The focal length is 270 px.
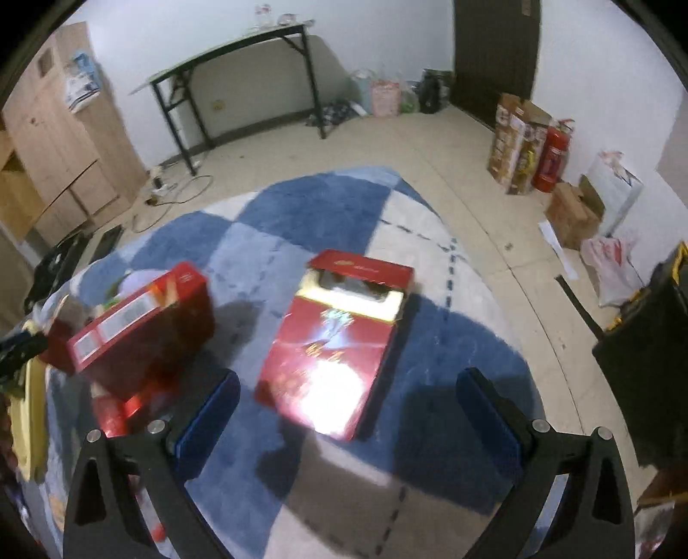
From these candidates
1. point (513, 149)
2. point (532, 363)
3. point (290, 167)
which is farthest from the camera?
point (290, 167)

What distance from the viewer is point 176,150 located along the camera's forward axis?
1405mm

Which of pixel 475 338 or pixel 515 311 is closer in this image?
pixel 475 338

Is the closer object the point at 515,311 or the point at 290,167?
the point at 515,311

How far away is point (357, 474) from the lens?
13.5 cm

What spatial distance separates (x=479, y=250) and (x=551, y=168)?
22.31 inches

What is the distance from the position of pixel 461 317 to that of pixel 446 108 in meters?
1.859

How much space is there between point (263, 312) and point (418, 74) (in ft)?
6.248

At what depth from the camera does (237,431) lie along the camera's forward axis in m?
0.156

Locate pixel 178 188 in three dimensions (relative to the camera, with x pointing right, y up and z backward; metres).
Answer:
(-0.988, 0.586, -1.248)

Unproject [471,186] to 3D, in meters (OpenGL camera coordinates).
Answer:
(0.494, 0.416, -0.941)

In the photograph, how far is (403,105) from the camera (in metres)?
1.348

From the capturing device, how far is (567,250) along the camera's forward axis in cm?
71.7

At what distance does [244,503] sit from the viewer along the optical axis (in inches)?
5.06

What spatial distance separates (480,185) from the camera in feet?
3.090

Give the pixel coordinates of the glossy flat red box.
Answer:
(335, 353)

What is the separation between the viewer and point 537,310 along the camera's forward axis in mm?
626

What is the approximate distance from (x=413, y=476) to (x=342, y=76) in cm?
186.2
